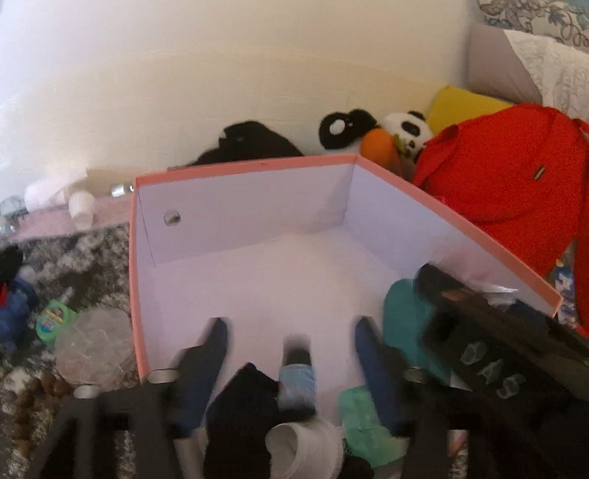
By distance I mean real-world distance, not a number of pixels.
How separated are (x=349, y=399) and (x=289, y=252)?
211 mm

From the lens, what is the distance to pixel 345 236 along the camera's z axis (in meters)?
0.389

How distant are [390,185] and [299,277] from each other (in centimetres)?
18.0

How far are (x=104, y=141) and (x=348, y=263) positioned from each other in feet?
2.091

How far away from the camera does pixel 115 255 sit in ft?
0.978

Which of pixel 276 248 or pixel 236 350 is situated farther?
pixel 276 248

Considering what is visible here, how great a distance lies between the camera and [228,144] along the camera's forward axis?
552 mm

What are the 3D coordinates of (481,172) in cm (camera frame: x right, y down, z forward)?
(33.6, -13.0, 31.5)

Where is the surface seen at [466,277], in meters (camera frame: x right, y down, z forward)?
(0.212, 0.037, 0.235)

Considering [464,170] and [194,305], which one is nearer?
[194,305]

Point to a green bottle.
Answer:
(55, 321)

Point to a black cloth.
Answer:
(243, 405)

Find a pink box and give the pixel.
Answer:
(243, 168)

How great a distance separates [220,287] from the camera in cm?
27.6

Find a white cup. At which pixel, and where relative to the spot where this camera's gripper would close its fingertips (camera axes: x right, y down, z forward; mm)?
[81, 208], offset (-391, -106, 199)

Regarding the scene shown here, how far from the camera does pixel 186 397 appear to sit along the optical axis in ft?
0.199

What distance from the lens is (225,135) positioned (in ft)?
1.801

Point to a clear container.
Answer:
(92, 346)

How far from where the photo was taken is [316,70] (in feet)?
1.656

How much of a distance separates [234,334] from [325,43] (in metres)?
0.667

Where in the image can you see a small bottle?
(296, 376)

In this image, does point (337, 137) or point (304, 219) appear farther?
point (337, 137)

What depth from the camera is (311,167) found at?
1.026ft
